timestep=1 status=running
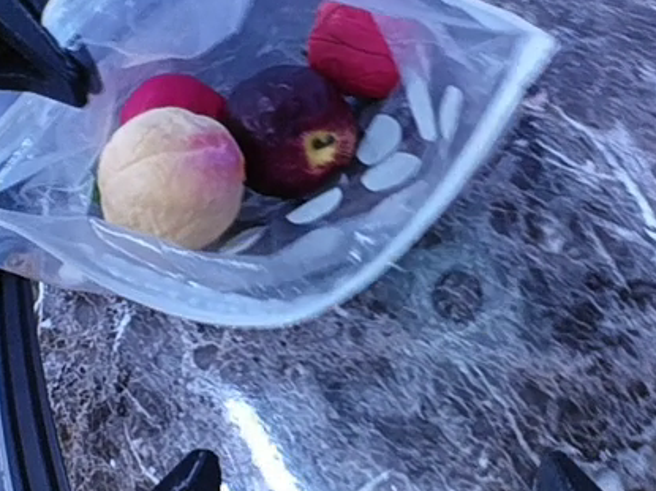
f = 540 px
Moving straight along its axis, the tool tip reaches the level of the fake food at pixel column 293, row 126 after 7.8 in.
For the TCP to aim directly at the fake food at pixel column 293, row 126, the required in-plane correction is 1.7 in left and 0.3 in up.
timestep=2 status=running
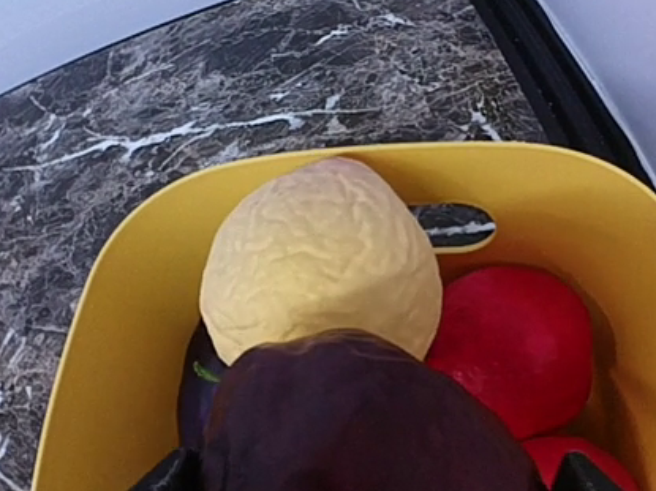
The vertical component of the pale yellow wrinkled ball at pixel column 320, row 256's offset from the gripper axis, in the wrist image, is 0.5 in up.
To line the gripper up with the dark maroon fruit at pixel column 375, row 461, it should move 0.0 in left and 0.8 in up.
